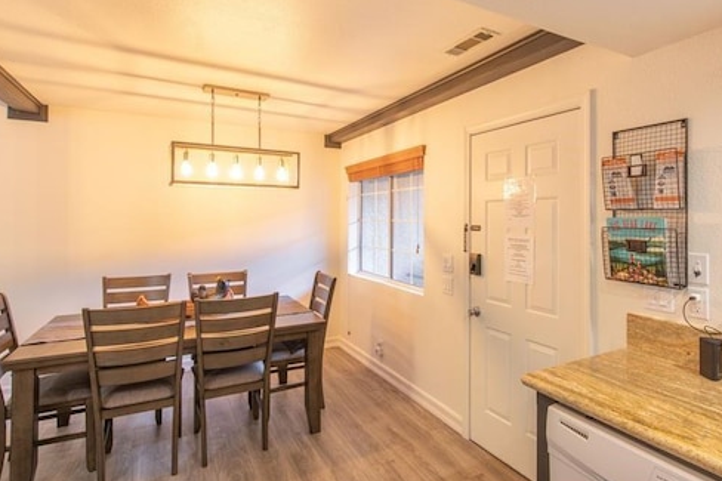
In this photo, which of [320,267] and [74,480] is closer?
[74,480]

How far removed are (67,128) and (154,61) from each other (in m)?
1.68

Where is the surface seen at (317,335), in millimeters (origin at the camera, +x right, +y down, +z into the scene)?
(-286, 651, 2888)

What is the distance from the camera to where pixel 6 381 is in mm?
3606

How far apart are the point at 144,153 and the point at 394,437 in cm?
326

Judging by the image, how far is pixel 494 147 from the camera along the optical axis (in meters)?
2.40

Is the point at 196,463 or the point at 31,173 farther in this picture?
the point at 31,173

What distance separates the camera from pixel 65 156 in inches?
145

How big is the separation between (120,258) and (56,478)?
185 centimetres

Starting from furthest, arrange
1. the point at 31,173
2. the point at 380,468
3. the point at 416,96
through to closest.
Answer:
the point at 31,173
the point at 416,96
the point at 380,468

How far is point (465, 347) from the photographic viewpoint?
270 cm

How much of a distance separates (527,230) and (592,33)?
1.05m

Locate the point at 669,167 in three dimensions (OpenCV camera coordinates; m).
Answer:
(1.25, -0.29, 1.53)

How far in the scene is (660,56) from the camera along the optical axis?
1.56 m

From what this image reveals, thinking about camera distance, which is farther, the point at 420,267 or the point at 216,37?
the point at 420,267

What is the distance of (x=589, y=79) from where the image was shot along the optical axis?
1845mm

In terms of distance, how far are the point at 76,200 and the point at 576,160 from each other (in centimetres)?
394

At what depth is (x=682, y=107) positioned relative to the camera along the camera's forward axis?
59.1 inches

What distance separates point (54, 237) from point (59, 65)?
1626mm

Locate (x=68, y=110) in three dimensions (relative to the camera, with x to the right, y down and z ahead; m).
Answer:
(-2.48, -1.13, 3.66)

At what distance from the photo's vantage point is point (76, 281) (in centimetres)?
374

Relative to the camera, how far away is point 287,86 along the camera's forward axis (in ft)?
9.66

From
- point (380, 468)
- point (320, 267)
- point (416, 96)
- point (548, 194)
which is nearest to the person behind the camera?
point (548, 194)
